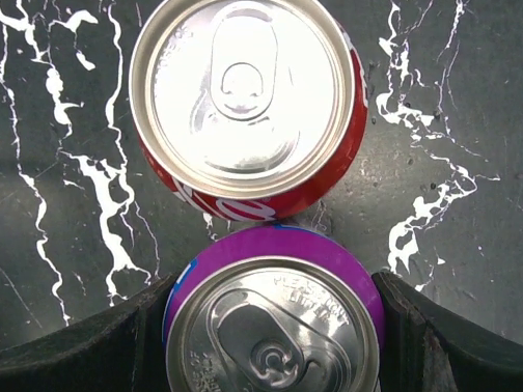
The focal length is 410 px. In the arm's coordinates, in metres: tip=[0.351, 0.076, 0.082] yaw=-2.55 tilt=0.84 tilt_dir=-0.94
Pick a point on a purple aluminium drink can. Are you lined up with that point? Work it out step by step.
Purple aluminium drink can: pixel (272, 360)
Spot straight below the gripper: (281, 280)
Error right in the picture ≈ 0.000 m
Error up in the picture ≈ -0.012 m
Picture right, in the arm's axes = (cos(yaw), sin(yaw)) = (cos(-2.55), sin(-2.55)) = (-0.830, -0.558)
Picture up, in the arm's axes = (-sin(yaw), cos(yaw)) = (0.558, -0.830)
Move = error right · picture right + error up · picture up = 0.000 · (-0.830, -0.558) + (-0.012) · (0.558, -0.830) = (-0.007, 0.010) m
Goal = tip + move = (0.351, 0.076) + (-0.007, 0.010) = (0.344, 0.086) m
Distance to move = √((-0.007)² + 0.010²) = 0.012 m
Lined up (within 0.02 m)? 0.012 < 0.02, so yes
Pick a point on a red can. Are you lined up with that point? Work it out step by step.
Red can: pixel (246, 94)
Spot straight below the gripper: (281, 280)
Error right in the picture ≈ -0.006 m
Error up in the picture ≈ 0.051 m
Picture right, in the arm's axes = (cos(yaw), sin(yaw)) = (cos(-2.55), sin(-2.55)) = (-0.830, -0.558)
Picture up, in the arm's axes = (-sin(yaw), cos(yaw)) = (0.558, -0.830)
Move = error right · picture right + error up · picture up = -0.006 · (-0.830, -0.558) + 0.051 · (0.558, -0.830) = (0.033, -0.039) m
Goal = tip + move = (0.351, 0.076) + (0.033, -0.039) = (0.384, 0.037) m
Distance to move = √(0.033² + (-0.039)²) = 0.051 m
Lined up (within 0.02 m)? 0.051 ≥ 0.02, so no
